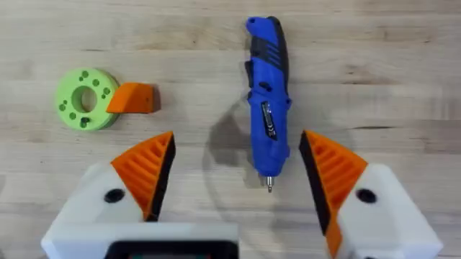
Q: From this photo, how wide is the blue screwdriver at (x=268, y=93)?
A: ~53 mm
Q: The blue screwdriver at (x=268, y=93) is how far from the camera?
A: ~323 mm
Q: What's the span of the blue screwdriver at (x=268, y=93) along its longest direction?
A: ~200 mm
